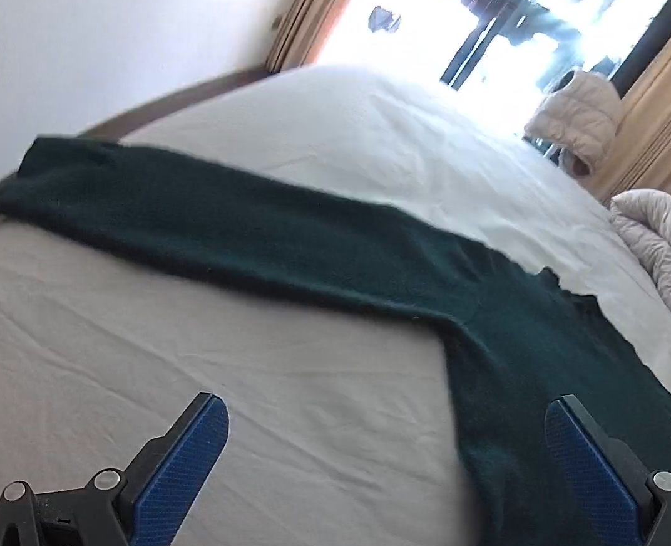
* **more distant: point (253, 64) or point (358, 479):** point (253, 64)
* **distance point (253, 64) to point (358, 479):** 238 cm
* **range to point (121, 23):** 92 cm
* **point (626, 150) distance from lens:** 190 cm
